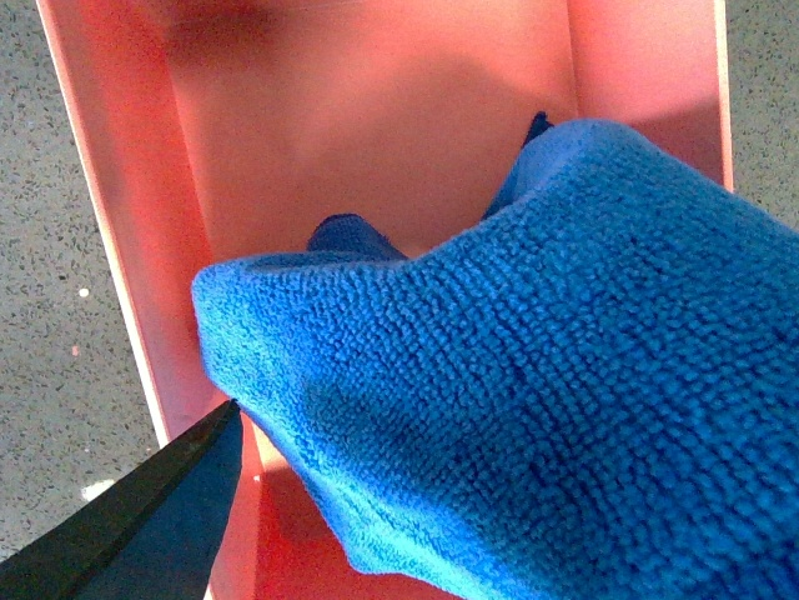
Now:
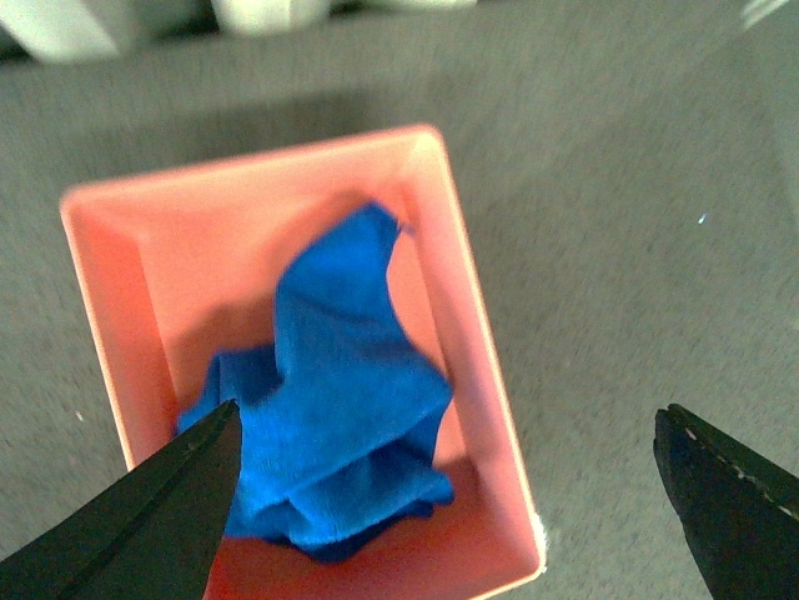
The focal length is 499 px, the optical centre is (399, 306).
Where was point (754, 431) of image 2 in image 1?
out of view
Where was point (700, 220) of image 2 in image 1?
out of view
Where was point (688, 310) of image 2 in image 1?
out of view
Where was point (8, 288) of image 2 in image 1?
out of view
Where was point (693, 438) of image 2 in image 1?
on the gripper
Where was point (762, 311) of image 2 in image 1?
out of view
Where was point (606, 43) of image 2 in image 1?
out of view
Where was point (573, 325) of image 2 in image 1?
out of view
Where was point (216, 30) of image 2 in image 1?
out of view
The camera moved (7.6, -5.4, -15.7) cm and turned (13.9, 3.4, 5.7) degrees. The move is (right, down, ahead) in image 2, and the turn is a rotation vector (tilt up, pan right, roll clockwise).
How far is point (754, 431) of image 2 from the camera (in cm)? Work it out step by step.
Match in image 1: out of view, so can't triangulate
Estimated depth ≈ 44.3 cm
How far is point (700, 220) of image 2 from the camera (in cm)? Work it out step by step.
Match in image 1: out of view, so can't triangulate
Estimated depth ≈ 44.7 cm
